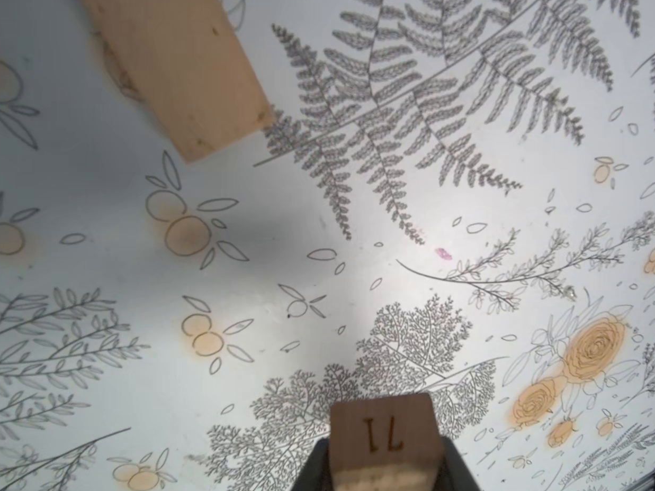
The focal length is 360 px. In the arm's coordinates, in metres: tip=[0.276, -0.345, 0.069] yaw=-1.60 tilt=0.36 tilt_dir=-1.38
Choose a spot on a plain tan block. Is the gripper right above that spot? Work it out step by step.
Plain tan block: at (385, 456)
Spot straight below the gripper: (379, 452)
Error right in the image ~ -0.001 m
Error up in the image ~ 0.008 m
Image right, in the arm's axes = (cos(yaw), sin(yaw)) = (cos(-1.60), sin(-1.60)) = (-0.029, -1.000)
Image up, in the arm's axes = (-sin(yaw), cos(yaw)) = (1.000, -0.029)
Move = error right * image right + error up * image up = -0.001 * (-0.029, -1.000) + 0.008 * (1.000, -0.029) = (0.008, 0.001) m
New position = tip + move = (0.276, -0.345) + (0.008, 0.001) = (0.284, -0.344) m
Distance to move = sqrt(0.008**2 + 0.001**2) = 0.008 m
Lined up (within 0.02 m)? 0.008 < 0.02, so yes
